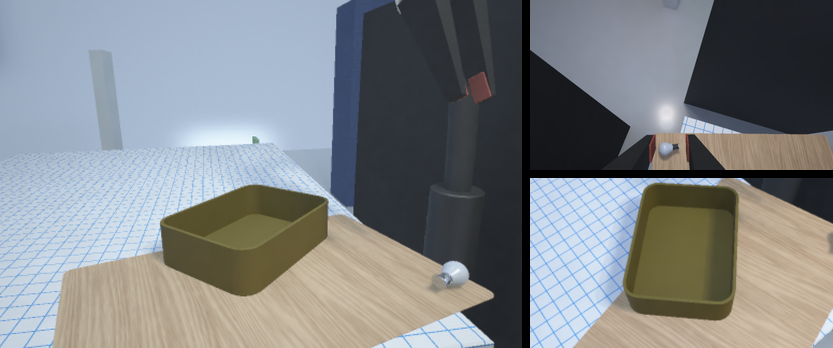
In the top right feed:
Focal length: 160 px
how far till the fingertips are even with the bulb seen at (667, 148)
Give it in cm. Number only. 15.5
Calculate the end-effector-frame translation, excluding approach, that aligns the gripper with the bulb seen at (667, 148). Give it in cm. Number only. Count right and up as positive. [-1.6, -8.2]
